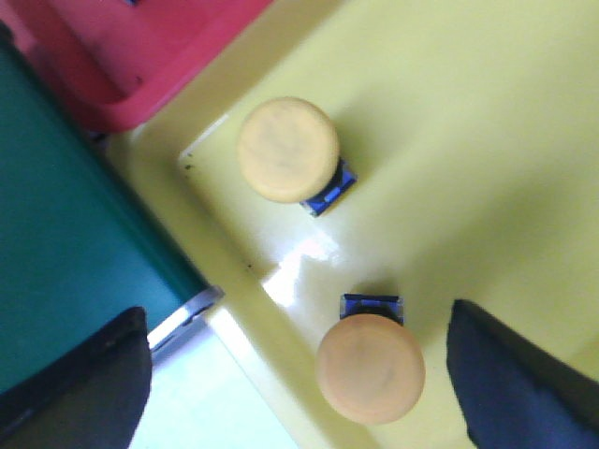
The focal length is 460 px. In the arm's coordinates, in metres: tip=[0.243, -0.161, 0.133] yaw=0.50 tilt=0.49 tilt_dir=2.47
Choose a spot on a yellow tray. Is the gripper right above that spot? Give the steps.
Yellow tray: pixel (487, 140)
Spot straight below the gripper: (349, 302)
Gap right in the image ≈ 0.067 m
Gap up in the image ≈ 0.076 m
Image right, in the arm's axes = (cos(yaw), sin(yaw)) = (cos(0.50), sin(0.50)) = (0.878, 0.479)
Image up, in the arm's axes = (-sin(yaw), cos(yaw)) = (-0.479, 0.878)
Move = gap right * image right + gap up * image up = 0.067 * (0.878, 0.479) + 0.076 * (-0.479, 0.878) = (0.022, 0.099) m
Target = tip + move = (0.243, -0.161) + (0.022, 0.099) = (0.265, -0.062) m
Length of the move = sqrt(0.022^2 + 0.099^2) = 0.101 m
Lined up (within 0.02 m)? 0.101 >= 0.02, so no
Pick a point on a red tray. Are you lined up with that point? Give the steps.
Red tray: pixel (140, 47)
Spot straight below the gripper: (349, 302)
Gap right in the image ≈ -0.115 m
Gap up in the image ≈ 0.142 m
Image right, in the arm's axes = (cos(yaw), sin(yaw)) = (cos(0.50), sin(0.50)) = (0.878, 0.479)
Image up, in the arm's axes = (-sin(yaw), cos(yaw)) = (-0.479, 0.878)
Move = gap right * image right + gap up * image up = -0.115 * (0.878, 0.479) + 0.142 * (-0.479, 0.878) = (-0.169, 0.070) m
Target = tip + move = (0.243, -0.161) + (-0.169, 0.070) = (0.074, -0.091) m
Length of the move = sqrt((-0.169)^2 + 0.070^2) = 0.183 m
Lined up (within 0.02 m)? 0.183 >= 0.02, so no
